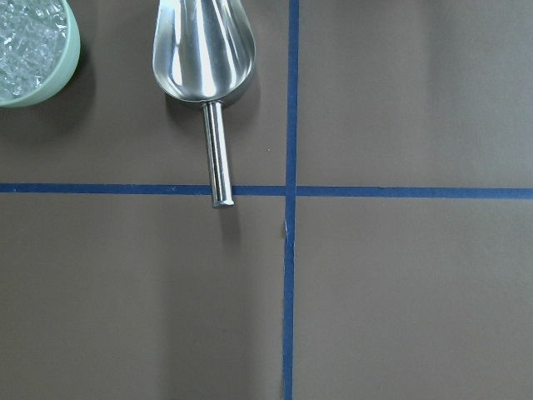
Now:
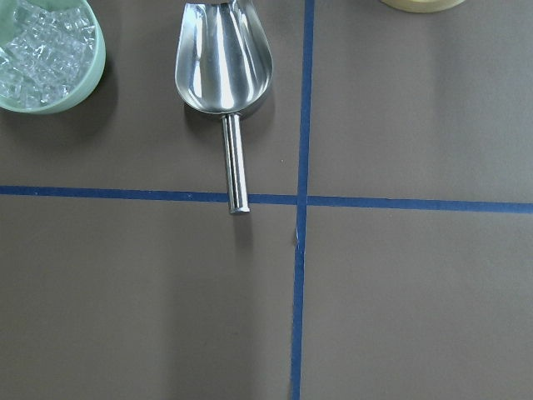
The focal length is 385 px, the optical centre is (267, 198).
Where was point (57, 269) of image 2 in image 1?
[39, 268]
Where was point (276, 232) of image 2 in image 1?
[265, 225]
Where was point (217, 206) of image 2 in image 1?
[202, 199]
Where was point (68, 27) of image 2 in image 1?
[40, 15]
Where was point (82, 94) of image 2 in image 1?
[56, 85]
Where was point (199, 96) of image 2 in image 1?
[179, 84]
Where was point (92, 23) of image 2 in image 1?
[63, 9]
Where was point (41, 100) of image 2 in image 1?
[13, 92]
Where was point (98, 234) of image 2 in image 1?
[80, 231]
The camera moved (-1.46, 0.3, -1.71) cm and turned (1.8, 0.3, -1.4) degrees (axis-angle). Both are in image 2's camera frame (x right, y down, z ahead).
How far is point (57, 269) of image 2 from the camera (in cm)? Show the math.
In image 1: (39, 268)
Lens distortion: small
Without the rotation = (39, 268) rotated by (-1.8, -0.3, 1.4) degrees = (33, 275)
Parallax in x = 33 - 57 = -24 px
Pixels from centre = 33 - 267 = -234 px
Depth = (focal length * move right - pixels from centre * move ahead) / parallax = (385 * (-1.46) - (-234) * (-1.71)) / (-24) = (-562.1 - 400.14) / (-24) = -962.24 / (-24) = 40.1 cm
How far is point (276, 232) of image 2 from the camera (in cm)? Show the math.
In image 1: (265, 225)
Lens distortion: small
Without the rotation = (265, 225) rotated by (-1.8, -0.3, 1.4) degrees = (262, 237)
Parallax in x = 262 - 276 = -14 px
Pixels from centre = 262 - 267 = -5 px
Depth = (focal length * move right - pixels from centre * move ahead) / parallax = (385 * (-1.46) - (-5) * (-1.71)) / (-14) = (-562.1 - 8.55) / (-14) = -570.65 / (-14) = 40.8 cm
